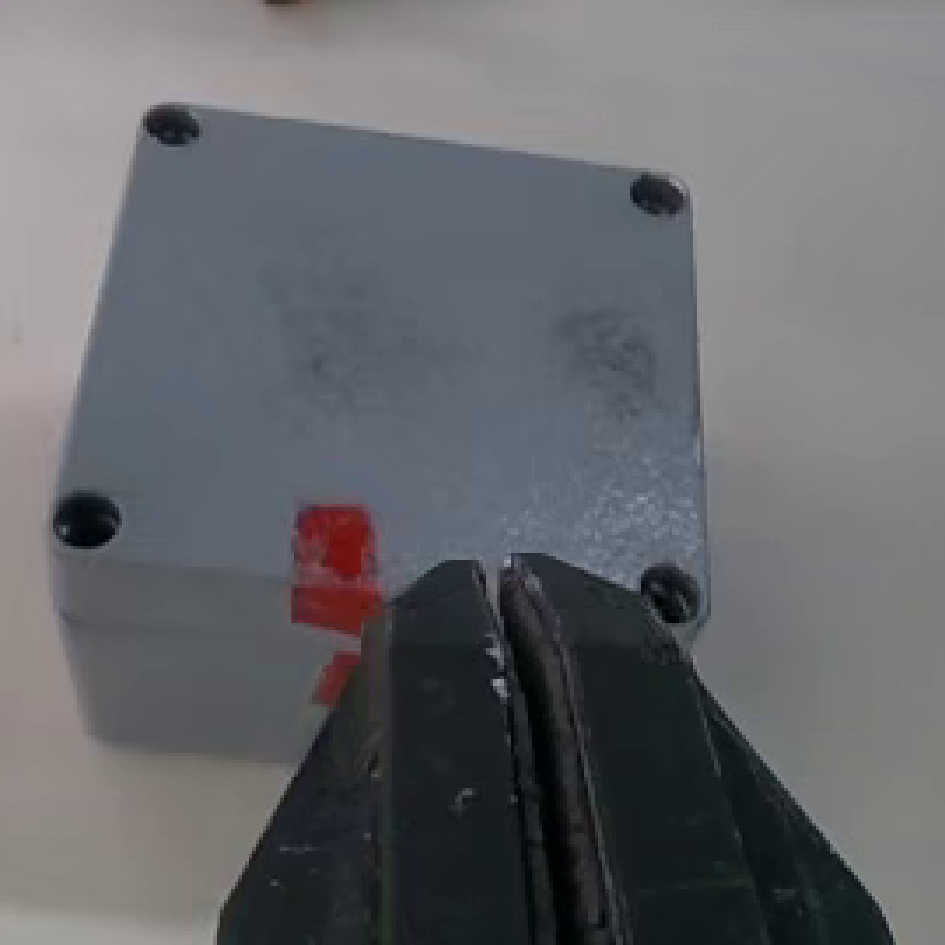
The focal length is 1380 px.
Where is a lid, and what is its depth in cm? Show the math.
Pixel: (397, 341)
Edges: (85, 365), (694, 365)
Span in the image = 694 - 85 = 609 px
Actual span ≈ 7.6 cm
Distance = focal length · actual span / span in the image = 1380 · 7.6 / 609 = 17.2 cm
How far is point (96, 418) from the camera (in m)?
0.159
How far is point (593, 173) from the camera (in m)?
0.190
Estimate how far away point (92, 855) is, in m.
0.190
